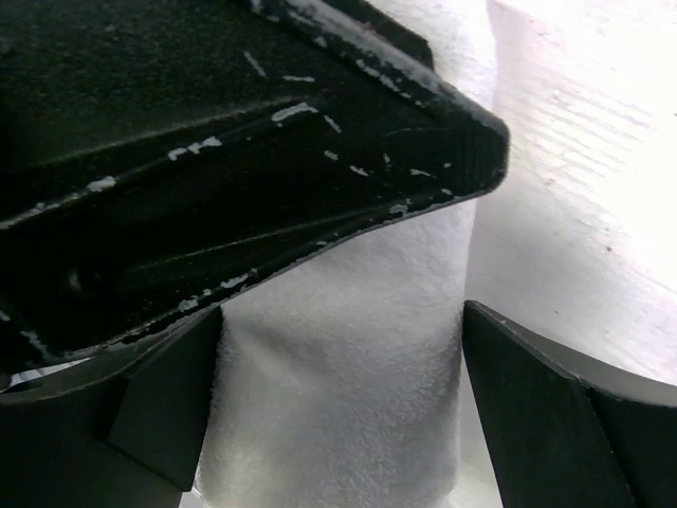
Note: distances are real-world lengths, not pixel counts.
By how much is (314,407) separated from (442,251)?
0.197ft

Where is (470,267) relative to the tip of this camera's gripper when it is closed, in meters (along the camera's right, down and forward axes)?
(0.052, -0.015, 0.022)

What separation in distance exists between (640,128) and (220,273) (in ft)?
0.493

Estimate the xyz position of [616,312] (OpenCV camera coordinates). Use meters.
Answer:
(0.099, 0.019, 0.152)

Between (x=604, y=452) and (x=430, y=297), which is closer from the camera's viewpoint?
(x=604, y=452)

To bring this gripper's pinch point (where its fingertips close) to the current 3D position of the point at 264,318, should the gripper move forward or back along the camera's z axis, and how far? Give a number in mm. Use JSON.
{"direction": "back", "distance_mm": 29}

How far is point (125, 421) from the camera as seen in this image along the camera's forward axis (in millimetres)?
81

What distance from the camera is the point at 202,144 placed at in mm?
56

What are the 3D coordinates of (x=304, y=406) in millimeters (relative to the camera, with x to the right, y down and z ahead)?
(-13, 44, 124)

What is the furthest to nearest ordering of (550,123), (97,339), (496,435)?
(550,123), (496,435), (97,339)

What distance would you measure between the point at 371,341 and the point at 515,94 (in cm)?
10.9

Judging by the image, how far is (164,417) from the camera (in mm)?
98

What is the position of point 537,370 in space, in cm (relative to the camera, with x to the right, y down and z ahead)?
(4.1, 2.4, 8.9)

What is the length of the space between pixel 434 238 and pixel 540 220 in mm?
65

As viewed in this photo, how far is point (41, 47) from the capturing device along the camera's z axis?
0.047 metres

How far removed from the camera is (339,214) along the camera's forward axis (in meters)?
0.069

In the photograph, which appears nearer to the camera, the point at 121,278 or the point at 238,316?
the point at 121,278

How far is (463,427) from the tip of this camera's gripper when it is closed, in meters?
0.083

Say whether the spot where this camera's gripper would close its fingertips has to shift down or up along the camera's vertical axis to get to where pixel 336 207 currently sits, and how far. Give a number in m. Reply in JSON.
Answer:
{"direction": "up", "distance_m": 0.026}

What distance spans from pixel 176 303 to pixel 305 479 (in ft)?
0.295

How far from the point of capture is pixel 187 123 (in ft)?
0.182

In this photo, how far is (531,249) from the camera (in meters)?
0.161

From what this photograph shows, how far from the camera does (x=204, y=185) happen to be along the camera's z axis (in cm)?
6.0

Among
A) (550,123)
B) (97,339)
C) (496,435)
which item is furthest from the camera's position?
(550,123)

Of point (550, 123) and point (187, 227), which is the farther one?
point (550, 123)

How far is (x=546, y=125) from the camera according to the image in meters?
0.153

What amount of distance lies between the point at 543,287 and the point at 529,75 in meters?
0.080
